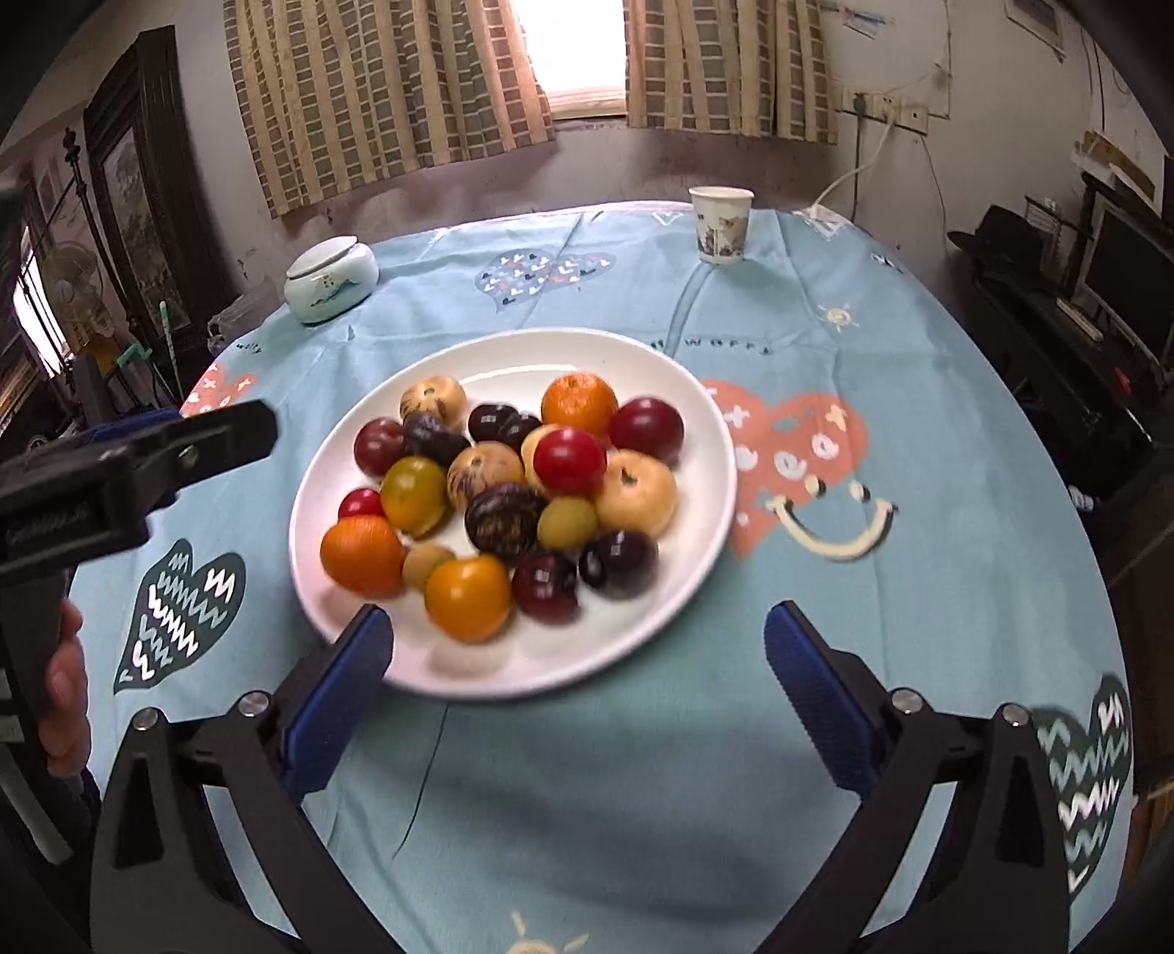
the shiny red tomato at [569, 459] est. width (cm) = 3.3
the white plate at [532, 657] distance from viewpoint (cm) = 18.7
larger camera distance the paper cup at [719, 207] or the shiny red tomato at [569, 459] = paper cup
